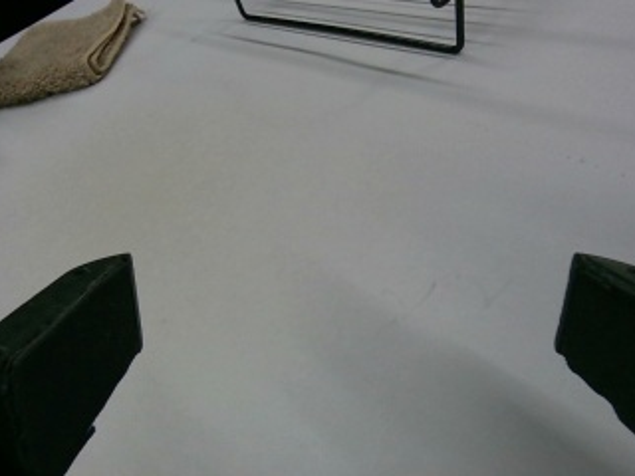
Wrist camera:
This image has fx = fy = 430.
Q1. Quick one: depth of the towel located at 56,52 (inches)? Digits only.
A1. 15.0

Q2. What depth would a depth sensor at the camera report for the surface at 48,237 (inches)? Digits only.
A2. 9.2

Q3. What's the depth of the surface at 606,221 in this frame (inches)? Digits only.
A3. 5.9

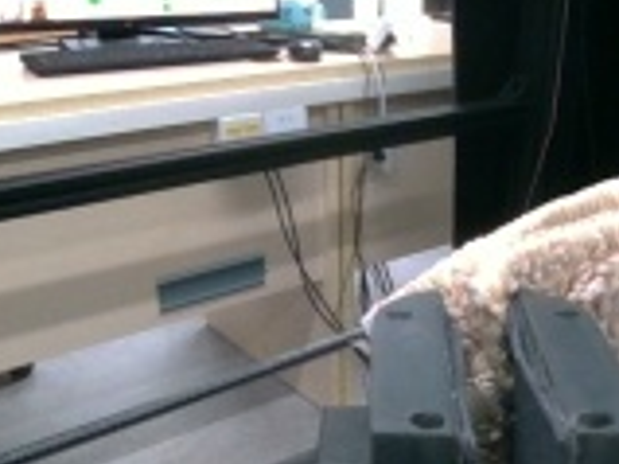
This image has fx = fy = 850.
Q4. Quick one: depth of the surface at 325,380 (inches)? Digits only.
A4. 70.1

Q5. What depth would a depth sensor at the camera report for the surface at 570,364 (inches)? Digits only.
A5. 3.4

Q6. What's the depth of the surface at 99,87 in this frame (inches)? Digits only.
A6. 53.6

